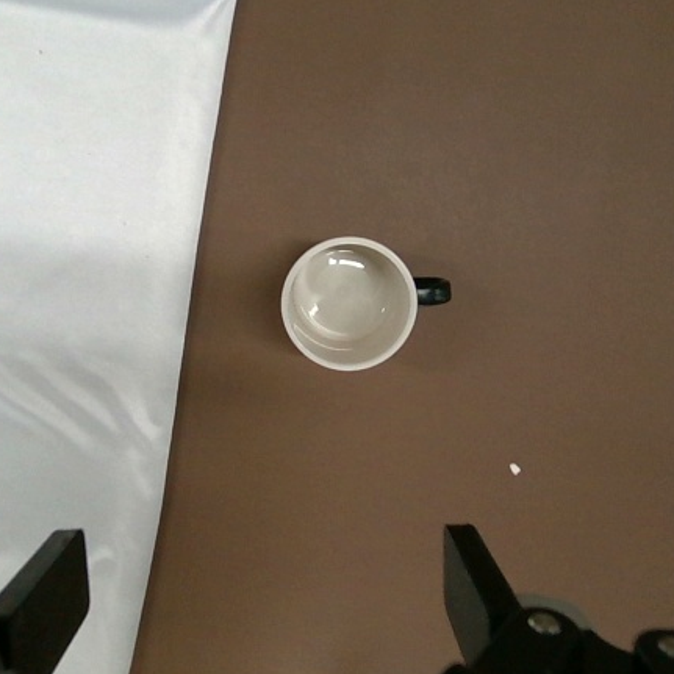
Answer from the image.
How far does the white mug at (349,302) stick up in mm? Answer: 75 mm
